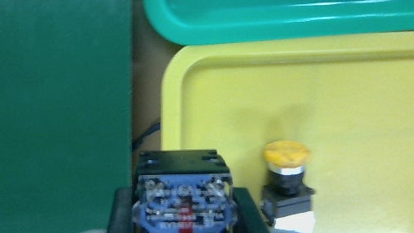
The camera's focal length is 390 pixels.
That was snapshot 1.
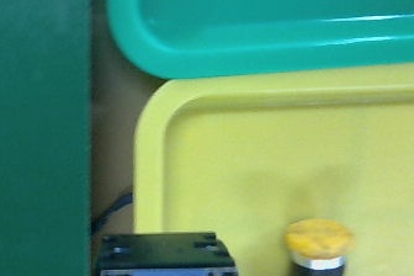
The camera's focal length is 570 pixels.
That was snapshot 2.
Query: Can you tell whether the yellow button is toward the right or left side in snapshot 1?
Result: right
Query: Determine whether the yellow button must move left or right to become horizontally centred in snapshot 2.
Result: left
